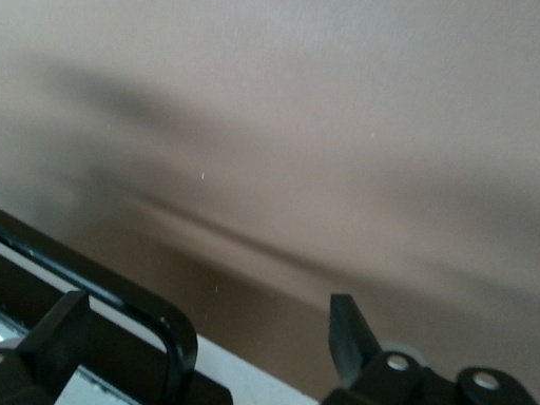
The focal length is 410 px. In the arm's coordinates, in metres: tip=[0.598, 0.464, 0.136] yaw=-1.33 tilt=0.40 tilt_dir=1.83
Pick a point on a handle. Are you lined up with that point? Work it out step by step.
Handle: at (158, 321)
Spot straight below the gripper: (297, 217)
Offset right in the image ≈ -0.029 m
Offset up in the image ≈ -0.016 m
Image right, in the arm's axes = (cos(yaw), sin(yaw)) = (cos(-1.33), sin(-1.33)) = (0.238, -0.971)
Image up, in the arm's axes = (-sin(yaw), cos(yaw)) = (0.971, 0.238)
Move = offset right × image right + offset up × image up = -0.029 × (0.238, -0.971) + (-0.016) × (0.971, 0.238) = (-0.022, 0.024) m
New position = tip + move = (0.598, 0.464) + (-0.022, 0.024) = (0.576, 0.488) m
Distance to move = √((-0.022)² + 0.024²) = 0.033 m
Lined up (within 0.02 m)? 0.033 ≥ 0.02, so no
